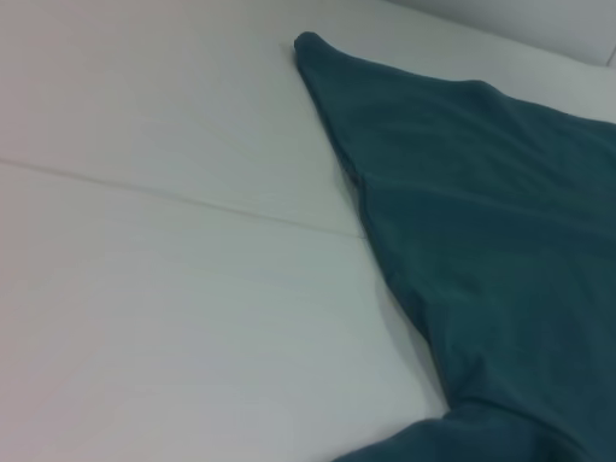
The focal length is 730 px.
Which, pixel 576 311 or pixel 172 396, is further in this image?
pixel 576 311

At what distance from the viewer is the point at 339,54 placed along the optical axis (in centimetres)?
60.9

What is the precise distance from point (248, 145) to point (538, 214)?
19.1 centimetres

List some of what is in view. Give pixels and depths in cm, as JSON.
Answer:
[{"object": "shirt", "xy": [529, 274], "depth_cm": 39.6}]

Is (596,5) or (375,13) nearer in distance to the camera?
(375,13)

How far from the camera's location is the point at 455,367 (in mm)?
300

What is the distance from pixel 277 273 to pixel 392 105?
27.6 cm

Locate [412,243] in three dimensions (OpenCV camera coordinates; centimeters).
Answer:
(5.5, 0.6, 38.5)

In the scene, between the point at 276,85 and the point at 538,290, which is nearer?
the point at 538,290

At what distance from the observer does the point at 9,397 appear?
22.6 centimetres

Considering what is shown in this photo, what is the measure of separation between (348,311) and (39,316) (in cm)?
12.6

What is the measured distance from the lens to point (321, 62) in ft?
1.929

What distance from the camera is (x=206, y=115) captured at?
448 mm

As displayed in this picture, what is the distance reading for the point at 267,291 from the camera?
0.313m

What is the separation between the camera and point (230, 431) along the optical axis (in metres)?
0.241

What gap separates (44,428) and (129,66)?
0.302m

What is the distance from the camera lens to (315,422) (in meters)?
0.256

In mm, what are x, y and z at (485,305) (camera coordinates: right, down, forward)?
(85, 36, 351)
